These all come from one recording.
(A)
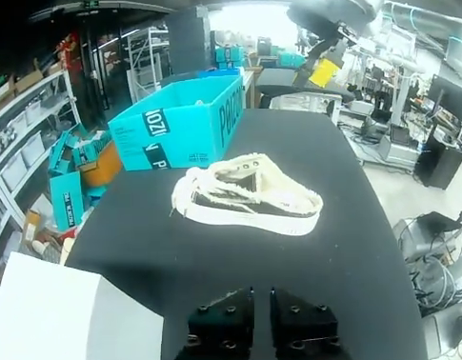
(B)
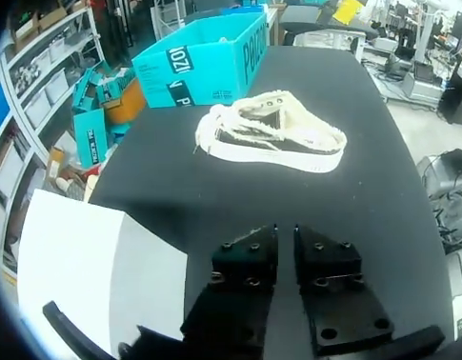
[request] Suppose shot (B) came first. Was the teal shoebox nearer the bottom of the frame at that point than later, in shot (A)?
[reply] no
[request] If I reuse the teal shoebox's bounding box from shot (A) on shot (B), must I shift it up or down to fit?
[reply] up
